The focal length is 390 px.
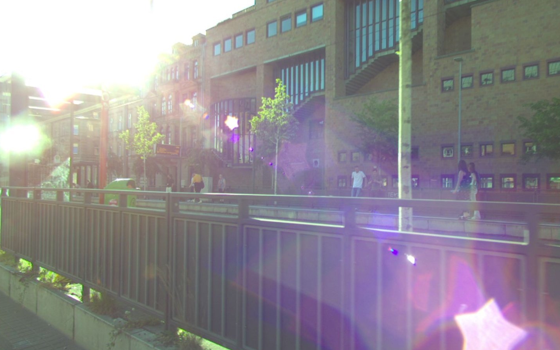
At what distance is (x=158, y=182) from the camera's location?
1964 inches

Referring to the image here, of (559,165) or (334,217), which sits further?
(559,165)

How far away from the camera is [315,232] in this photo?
10370mm

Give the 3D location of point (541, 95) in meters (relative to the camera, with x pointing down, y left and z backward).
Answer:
(-4.45, -15.07, -22.08)

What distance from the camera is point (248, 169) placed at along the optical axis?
126 ft

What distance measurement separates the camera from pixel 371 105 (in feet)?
86.9

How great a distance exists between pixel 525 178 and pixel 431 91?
807 centimetres

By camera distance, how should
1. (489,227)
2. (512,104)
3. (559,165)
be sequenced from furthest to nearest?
1. (512,104)
2. (559,165)
3. (489,227)

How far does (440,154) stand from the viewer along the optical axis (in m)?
26.0

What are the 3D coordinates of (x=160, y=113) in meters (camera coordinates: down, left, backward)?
(-7.41, 14.88, -48.68)

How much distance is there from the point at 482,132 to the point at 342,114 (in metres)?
10.7

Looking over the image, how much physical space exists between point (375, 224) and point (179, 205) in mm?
10889

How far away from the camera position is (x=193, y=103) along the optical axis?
150ft

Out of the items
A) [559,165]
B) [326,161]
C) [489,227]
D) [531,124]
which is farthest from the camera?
[326,161]

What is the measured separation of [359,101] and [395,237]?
887 inches

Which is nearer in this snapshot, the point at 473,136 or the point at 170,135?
the point at 473,136

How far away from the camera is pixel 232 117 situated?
38.9 m

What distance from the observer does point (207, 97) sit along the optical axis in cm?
4376

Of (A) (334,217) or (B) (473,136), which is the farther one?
(B) (473,136)

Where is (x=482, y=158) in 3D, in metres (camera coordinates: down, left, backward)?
(-1.03, -12.73, -24.20)

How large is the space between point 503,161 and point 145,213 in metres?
20.6

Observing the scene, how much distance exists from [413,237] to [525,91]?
59.4 feet

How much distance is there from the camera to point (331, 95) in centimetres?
3220
